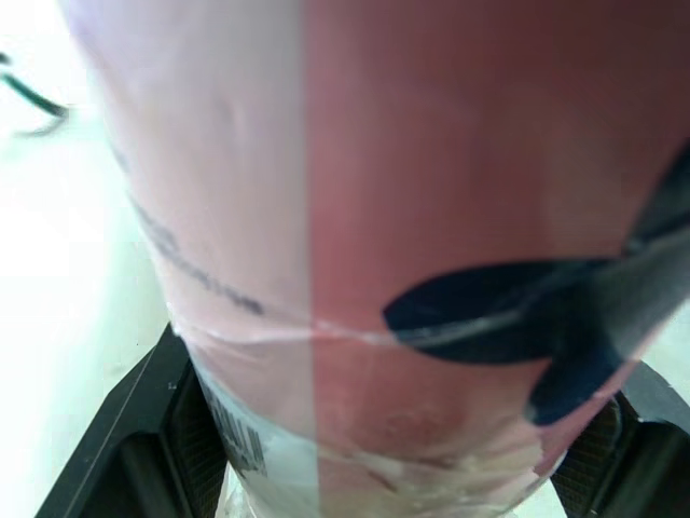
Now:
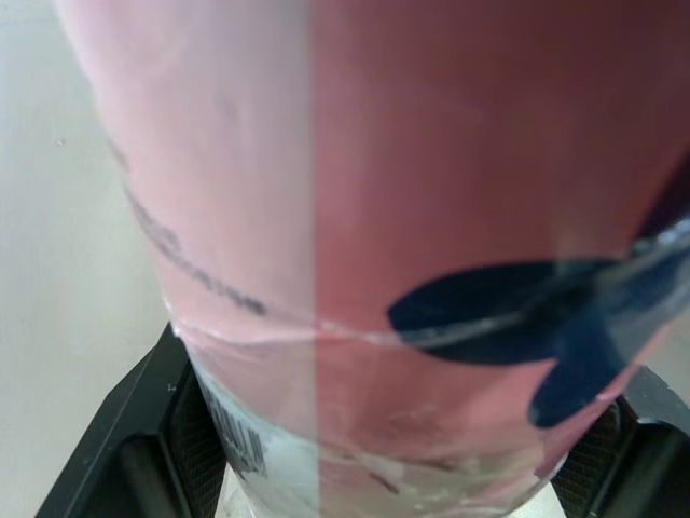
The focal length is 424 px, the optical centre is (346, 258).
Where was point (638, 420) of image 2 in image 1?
on the gripper
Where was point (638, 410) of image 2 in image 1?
on the gripper
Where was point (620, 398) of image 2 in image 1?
on the gripper
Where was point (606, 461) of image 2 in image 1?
on the gripper
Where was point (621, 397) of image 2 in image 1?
on the gripper
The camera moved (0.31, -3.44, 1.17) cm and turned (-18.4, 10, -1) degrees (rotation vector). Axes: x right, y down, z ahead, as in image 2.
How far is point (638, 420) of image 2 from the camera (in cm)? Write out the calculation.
Same point in image 1: it moves with the camera, so can't triangulate
Depth ≈ 6.1 cm
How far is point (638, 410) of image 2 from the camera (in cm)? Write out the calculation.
Same point in image 1: it moves with the camera, so can't triangulate
Depth ≈ 6.0 cm
